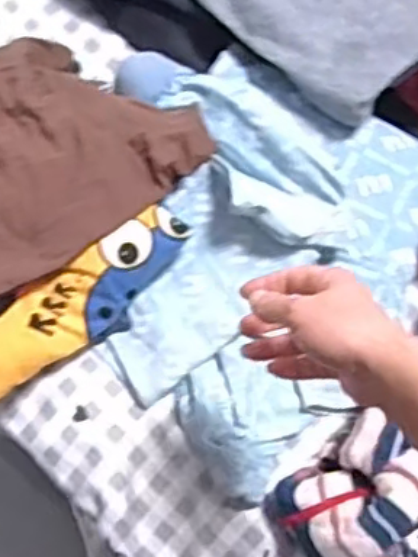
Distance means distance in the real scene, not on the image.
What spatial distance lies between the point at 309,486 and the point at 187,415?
12.8 cm

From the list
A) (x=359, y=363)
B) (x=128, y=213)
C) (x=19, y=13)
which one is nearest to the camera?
(x=359, y=363)

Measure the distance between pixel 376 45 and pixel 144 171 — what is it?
9.06 inches

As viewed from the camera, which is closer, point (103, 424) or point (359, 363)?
point (359, 363)

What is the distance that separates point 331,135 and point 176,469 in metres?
0.343

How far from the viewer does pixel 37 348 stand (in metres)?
0.710

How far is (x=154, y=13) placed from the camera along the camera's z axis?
33.27 inches

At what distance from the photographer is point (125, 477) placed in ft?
2.385

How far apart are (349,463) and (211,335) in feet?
0.568

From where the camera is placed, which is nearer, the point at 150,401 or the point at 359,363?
the point at 359,363

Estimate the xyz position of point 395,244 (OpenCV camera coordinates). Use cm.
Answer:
(17.3, -3.1, 79.1)

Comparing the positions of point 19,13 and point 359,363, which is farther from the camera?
point 19,13

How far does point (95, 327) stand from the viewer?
0.733 m

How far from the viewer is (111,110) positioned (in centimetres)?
74.4

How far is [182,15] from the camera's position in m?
0.835

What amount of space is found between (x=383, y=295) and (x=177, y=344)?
0.624 ft

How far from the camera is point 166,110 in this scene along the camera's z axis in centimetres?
76.1

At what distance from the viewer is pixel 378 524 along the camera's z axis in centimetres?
62.6

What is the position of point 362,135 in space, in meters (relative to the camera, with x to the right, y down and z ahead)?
(0.145, -0.136, 0.809)

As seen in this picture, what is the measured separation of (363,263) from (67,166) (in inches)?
11.06

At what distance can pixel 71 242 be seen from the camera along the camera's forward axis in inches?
28.05

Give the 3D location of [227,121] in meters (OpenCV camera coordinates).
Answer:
(0.015, -0.139, 0.747)

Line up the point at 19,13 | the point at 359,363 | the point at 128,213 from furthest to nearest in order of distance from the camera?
the point at 19,13, the point at 128,213, the point at 359,363
